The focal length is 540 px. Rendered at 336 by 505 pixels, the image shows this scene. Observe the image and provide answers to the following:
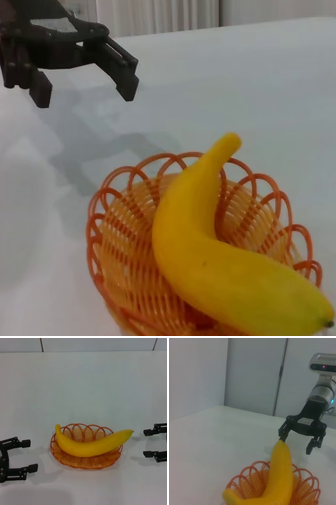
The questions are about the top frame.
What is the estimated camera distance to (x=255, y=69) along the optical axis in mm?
670

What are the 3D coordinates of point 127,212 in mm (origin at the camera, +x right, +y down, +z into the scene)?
(-27, 30, 360)

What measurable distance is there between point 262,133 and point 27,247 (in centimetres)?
24.8

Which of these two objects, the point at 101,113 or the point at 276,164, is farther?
the point at 101,113

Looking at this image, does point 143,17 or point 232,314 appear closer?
point 232,314

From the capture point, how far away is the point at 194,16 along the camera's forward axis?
6.452ft

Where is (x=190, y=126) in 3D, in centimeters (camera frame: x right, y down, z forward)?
(2.2, -4.1, 53.4)

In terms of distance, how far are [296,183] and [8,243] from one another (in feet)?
0.733

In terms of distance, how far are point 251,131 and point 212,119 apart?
48mm

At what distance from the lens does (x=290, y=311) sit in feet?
0.744

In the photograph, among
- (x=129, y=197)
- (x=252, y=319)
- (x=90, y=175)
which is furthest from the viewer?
(x=90, y=175)

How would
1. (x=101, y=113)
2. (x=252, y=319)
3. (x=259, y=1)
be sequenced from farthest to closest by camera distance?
(x=259, y=1), (x=101, y=113), (x=252, y=319)

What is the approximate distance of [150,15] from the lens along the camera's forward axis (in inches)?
78.54

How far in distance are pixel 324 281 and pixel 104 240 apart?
0.136m

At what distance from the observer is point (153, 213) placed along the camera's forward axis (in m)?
0.374

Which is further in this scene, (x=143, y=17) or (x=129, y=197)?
(x=143, y=17)

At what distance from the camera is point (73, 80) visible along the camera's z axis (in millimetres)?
666

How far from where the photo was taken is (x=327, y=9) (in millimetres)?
1165

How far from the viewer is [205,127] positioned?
0.531 m

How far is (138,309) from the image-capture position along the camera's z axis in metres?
0.300

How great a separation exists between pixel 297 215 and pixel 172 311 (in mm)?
135

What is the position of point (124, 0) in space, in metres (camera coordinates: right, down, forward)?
(-0.157, -0.606, 1.977)

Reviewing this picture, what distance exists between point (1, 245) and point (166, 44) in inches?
18.70
